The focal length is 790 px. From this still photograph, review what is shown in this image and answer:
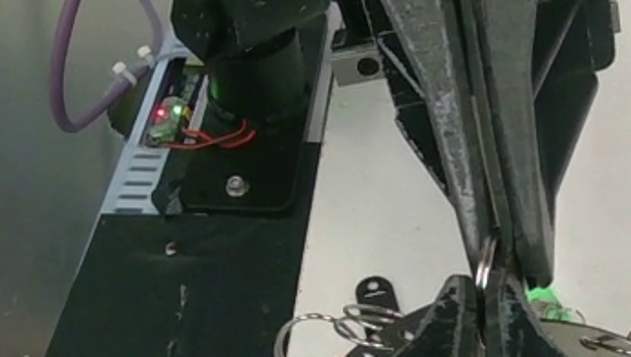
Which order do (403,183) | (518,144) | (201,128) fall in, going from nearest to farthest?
(518,144) < (403,183) < (201,128)

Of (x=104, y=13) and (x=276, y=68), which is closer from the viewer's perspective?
(x=276, y=68)

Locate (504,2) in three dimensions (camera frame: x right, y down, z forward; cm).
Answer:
(3.7, -3.5, 15.1)

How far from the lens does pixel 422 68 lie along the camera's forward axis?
0.514ft

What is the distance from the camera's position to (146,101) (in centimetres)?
58.5

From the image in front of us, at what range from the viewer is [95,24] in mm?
642

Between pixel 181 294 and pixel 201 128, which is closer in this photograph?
pixel 181 294

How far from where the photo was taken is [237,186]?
20.22 inches

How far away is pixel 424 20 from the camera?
157 millimetres

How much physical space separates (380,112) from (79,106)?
205mm

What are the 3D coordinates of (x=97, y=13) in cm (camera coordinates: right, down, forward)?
(-16.0, -12.5, 65.1)

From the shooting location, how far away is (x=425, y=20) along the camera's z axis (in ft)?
0.516

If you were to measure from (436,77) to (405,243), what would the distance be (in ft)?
1.086

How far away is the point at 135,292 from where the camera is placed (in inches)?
18.75

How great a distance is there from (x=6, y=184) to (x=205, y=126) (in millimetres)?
124

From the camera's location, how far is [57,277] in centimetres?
48.9

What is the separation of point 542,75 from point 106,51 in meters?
0.492

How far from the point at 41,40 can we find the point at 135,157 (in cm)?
14.6

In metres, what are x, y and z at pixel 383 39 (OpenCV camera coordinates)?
(0.017, -0.033, 0.190)

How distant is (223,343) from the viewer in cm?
44.8

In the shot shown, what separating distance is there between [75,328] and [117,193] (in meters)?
0.097

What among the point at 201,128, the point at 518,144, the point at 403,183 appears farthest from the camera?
the point at 201,128
